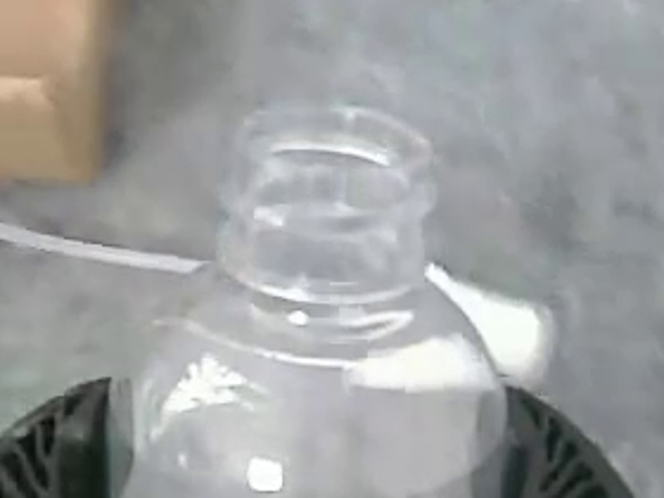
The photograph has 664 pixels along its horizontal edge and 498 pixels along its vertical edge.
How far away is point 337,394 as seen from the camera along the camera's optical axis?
125mm

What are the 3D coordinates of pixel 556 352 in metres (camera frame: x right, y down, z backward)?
(0.050, 0.023, -0.240)

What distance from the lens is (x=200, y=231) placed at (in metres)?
0.241

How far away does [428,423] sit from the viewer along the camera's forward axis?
124 mm

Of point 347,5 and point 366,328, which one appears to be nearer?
point 366,328

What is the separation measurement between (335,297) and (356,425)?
0.016 metres

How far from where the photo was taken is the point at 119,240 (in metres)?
0.239

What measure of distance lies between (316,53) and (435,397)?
143mm

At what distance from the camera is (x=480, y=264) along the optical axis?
243 mm

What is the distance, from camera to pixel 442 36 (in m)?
0.255

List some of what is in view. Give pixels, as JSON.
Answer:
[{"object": "clear bottle", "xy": [314, 484]}]

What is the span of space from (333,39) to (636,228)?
8.4cm

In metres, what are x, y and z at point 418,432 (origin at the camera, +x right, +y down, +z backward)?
(0.010, 0.021, -0.124)

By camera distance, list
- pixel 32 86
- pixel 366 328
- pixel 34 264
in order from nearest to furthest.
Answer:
pixel 366 328 < pixel 32 86 < pixel 34 264

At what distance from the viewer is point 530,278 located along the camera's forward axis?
9.57 inches

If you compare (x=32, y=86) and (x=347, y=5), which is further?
(x=347, y=5)

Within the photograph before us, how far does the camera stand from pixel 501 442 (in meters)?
0.124

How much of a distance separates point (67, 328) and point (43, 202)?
29 millimetres
